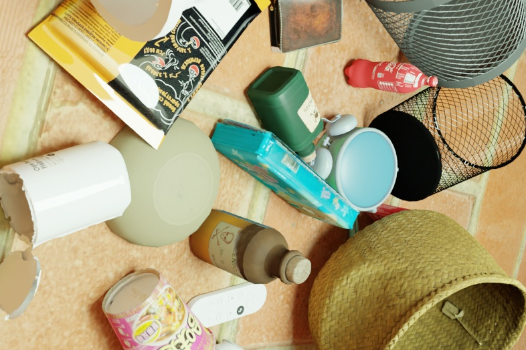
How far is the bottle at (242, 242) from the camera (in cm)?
71.5
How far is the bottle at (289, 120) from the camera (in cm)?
78.9
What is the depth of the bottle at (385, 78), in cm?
86.2
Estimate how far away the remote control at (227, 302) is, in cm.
80.6
